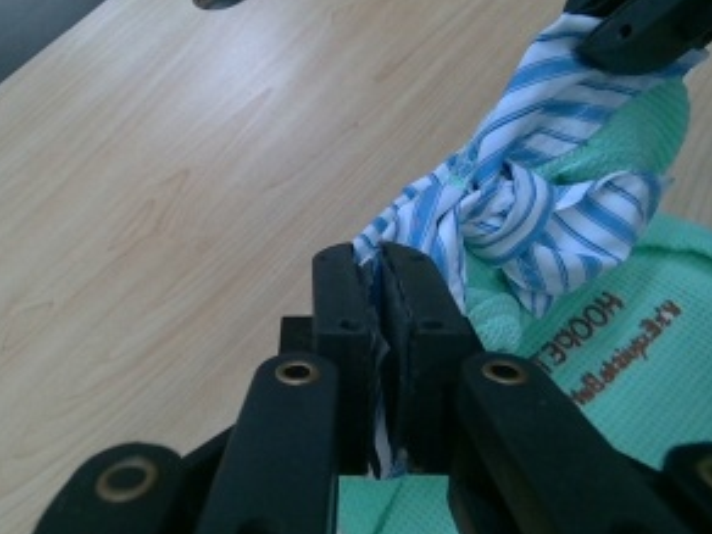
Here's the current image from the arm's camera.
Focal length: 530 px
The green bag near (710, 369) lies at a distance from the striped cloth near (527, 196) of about 11.8 cm.
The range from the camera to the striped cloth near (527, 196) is 13.8 cm.
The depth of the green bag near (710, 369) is 20.1 cm.
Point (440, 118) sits 28.1 cm from the camera.
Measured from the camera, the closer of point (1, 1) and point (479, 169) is point (479, 169).
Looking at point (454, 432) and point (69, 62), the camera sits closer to point (454, 432).
